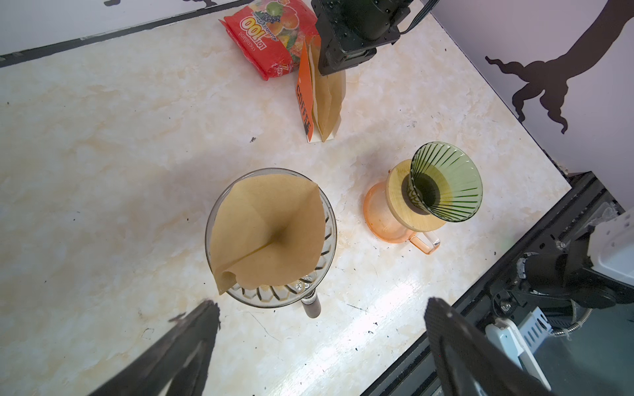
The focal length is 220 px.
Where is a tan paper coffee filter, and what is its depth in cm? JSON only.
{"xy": [269, 224], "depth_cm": 23.7}
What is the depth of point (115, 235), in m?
0.324
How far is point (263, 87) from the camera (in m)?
0.437
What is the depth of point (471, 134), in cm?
49.1
